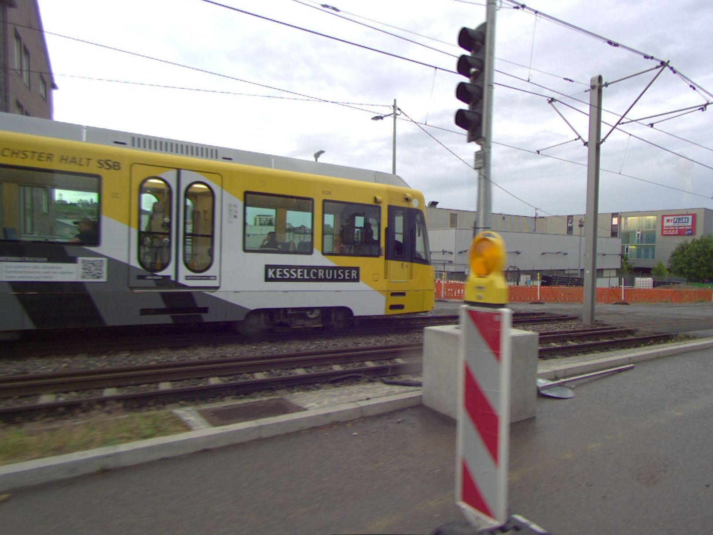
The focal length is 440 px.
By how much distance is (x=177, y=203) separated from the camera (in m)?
8.23

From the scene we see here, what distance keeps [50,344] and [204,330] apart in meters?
2.50

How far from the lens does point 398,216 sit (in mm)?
10608

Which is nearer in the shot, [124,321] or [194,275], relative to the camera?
[194,275]

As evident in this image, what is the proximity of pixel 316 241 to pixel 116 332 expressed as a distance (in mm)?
4096

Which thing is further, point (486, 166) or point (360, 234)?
point (360, 234)

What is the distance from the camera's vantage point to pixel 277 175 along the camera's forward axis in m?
9.10

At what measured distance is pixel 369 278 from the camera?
33.4 feet

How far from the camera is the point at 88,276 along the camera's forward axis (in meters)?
7.61

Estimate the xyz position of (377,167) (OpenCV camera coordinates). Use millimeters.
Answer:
(508, -2334, 10646)

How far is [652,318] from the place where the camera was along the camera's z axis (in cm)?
1369

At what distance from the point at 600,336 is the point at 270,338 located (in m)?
7.46

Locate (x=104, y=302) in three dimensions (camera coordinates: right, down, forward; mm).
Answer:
(-4299, 566, 7732)

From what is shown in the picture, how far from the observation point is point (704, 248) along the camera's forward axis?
223ft

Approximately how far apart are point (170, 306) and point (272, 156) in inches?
139

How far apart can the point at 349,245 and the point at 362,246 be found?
1.12m

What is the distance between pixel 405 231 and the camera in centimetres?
1071

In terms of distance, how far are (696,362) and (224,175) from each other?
8.94 meters

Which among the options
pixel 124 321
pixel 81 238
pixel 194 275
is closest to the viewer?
pixel 81 238

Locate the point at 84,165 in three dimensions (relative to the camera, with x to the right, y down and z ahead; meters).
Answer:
(-4.50, -1.63, 7.56)

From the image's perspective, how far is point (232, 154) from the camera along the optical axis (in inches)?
355

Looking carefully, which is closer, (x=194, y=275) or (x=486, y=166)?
(x=486, y=166)

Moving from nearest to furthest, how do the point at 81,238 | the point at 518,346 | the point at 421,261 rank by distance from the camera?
the point at 518,346 < the point at 81,238 < the point at 421,261
